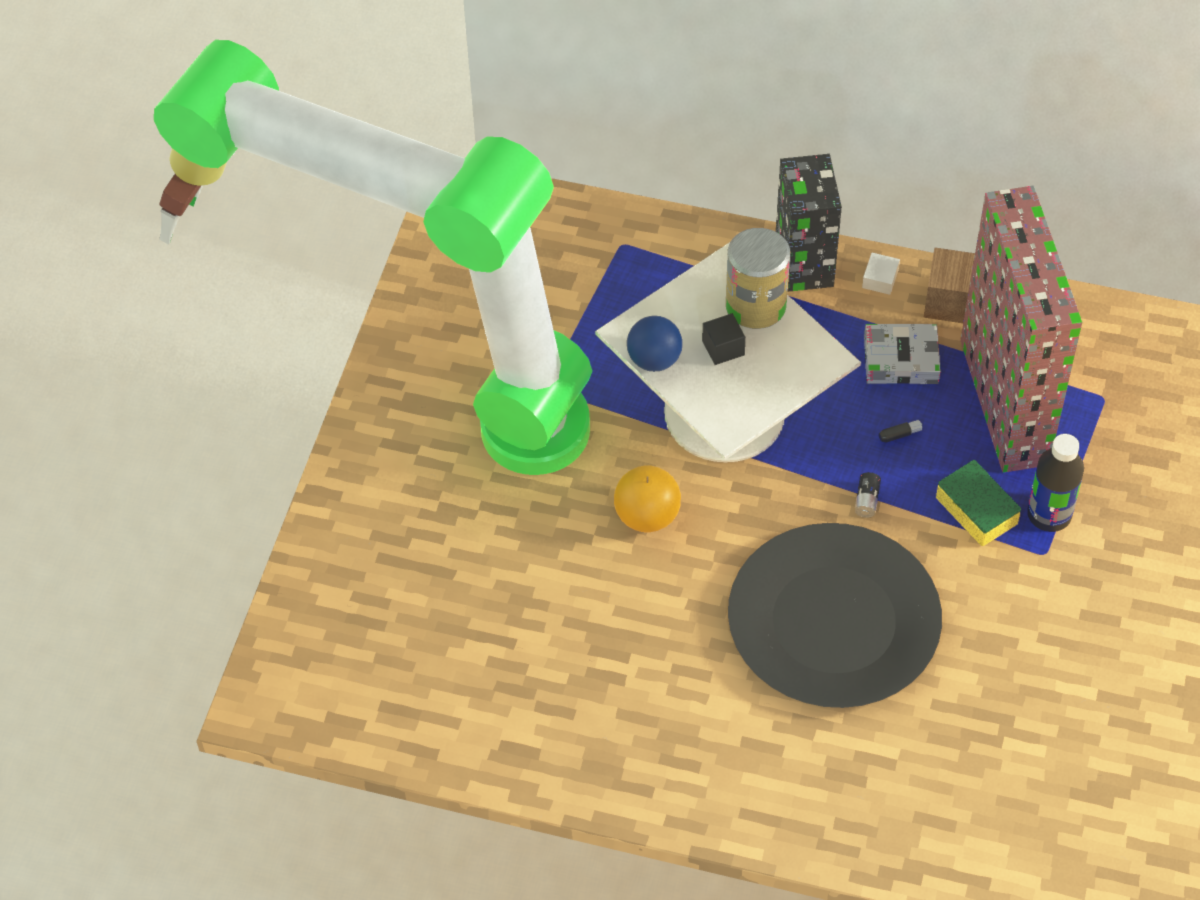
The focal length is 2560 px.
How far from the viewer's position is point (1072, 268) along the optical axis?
361.9 cm

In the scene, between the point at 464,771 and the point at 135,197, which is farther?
the point at 135,197

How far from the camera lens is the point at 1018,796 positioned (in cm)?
289.5

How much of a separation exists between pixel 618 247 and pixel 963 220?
1.802 feet

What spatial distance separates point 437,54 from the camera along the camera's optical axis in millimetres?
4458

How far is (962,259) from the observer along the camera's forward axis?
3246 mm

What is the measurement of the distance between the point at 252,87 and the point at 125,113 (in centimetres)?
148.8

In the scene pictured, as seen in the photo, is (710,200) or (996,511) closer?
(996,511)

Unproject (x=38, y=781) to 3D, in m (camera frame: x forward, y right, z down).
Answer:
(3.679, -0.807, 0.476)

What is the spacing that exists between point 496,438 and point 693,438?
0.244 meters

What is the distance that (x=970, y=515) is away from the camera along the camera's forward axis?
306.4cm

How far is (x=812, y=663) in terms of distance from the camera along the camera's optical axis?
299.0cm

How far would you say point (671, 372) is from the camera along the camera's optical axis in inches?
120.42

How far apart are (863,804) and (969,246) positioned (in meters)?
1.041

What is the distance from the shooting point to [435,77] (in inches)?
174.31

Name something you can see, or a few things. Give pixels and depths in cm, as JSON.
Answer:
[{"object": "sponge", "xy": [978, 502], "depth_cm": 307.4}, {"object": "ball", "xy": [654, 343], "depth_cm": 300.8}]

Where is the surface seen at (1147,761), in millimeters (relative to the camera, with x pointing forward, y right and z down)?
(2917, 624, 355)

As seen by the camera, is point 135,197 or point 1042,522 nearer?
point 1042,522
